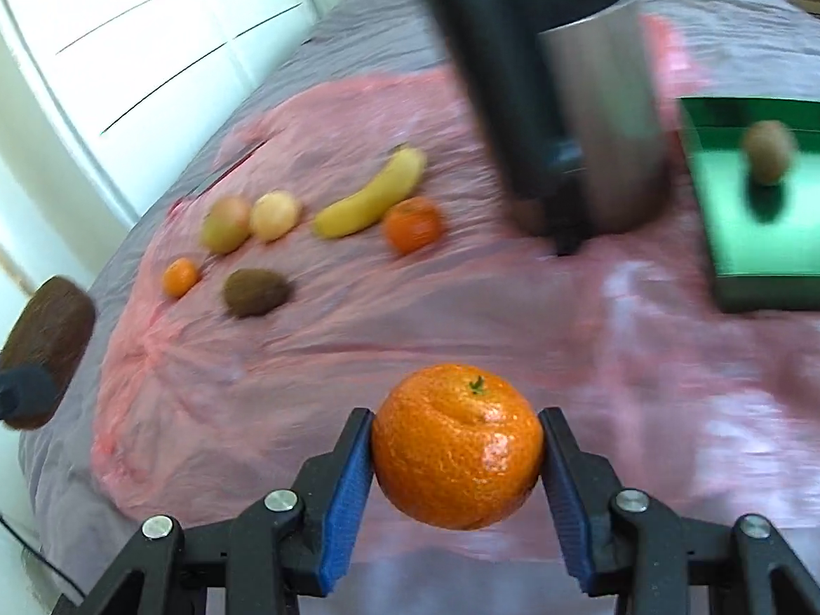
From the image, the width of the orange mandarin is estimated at four centimetres.
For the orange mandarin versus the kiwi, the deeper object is the kiwi.
